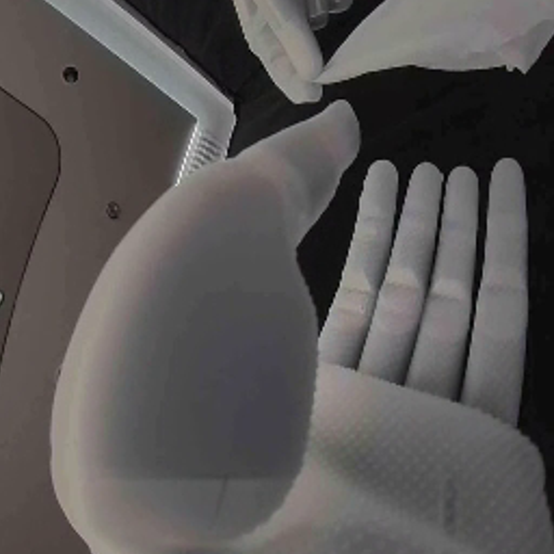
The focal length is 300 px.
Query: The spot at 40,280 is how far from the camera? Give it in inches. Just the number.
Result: 38.5
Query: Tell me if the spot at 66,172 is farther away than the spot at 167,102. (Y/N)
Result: N.
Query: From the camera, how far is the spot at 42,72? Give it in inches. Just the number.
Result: 35.4
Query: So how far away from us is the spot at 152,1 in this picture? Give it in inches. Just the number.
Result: 42.7
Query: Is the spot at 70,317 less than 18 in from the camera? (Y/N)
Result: N.
